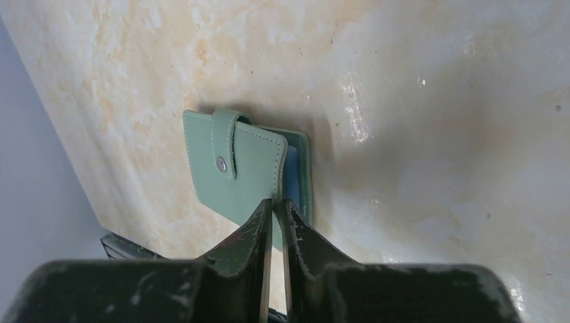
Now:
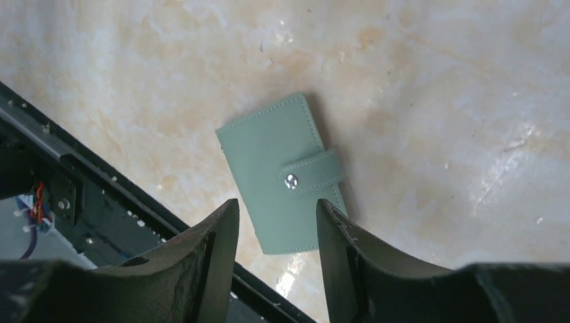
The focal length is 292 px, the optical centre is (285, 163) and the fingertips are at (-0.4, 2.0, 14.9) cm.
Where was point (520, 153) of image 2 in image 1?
[342, 31]
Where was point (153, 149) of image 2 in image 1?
[183, 234]
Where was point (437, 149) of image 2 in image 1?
[292, 91]
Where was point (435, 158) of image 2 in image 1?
[297, 100]
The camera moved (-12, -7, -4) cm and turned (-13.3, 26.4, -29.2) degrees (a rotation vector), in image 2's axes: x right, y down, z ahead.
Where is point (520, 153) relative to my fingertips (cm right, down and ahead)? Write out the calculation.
Same point in image 1: (342, 31)
Lens distortion: small
With the camera's turn undone = (342, 31) rotated by (13.3, -26.4, 29.2) degrees = (291, -36)
Shift in x = 291 - 520 = -229 px
Pixels from centre = 291 - 285 = 6 px
Depth = (focal length * move right - pixels from centre * move ahead) / shift = (292 * (-12) - 6 * (-4)) / (-229) = (-3504 - (-24)) / (-229) = -3480 / (-229) = 15.2 cm
Right of the camera ≈ 12.5 cm
Down from the camera ≈ -0.6 cm
From the fingertips = (right, down, depth) - fingertips = (12.5, -0.6, 15.2) - (-0.4, 2.0, 14.9) = (12.9, -2.6, 0.3) cm
Between the fingers? no
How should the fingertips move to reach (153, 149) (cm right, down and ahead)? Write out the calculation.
Same point in image 1: (183, 234)
Lens distortion: small
With the camera's turn undone = (183, 234) rotated by (13.3, -26.4, 29.2) degrees = (-19, 58)
Shift in x = -19 - 153 = -172 px
Pixels from centre = -19 - 285 = -304 px
Depth = (focal length * move right - pixels from centre * move ahead) / shift = (292 * (-12) - (-304) * (-4)) / (-172) = (-3504 - 1216) / (-172) = -4720 / (-172) = 27.4 cm
Right of the camera = (x - centre x) * depth / focal length = (153 - 285) * 27.4 / 292 = -12.4 cm
Down from the camera = (y - centre y) * depth / focal length = (149 - 163) * 27.4 / 292 = -1.3 cm
From the fingertips = (right, down, depth) - fingertips = (-12.4, -1.3, 27.4) - (-0.4, 2.0, 14.9) = (-12.0, -3.3, 12.5) cm
Between the fingers? no
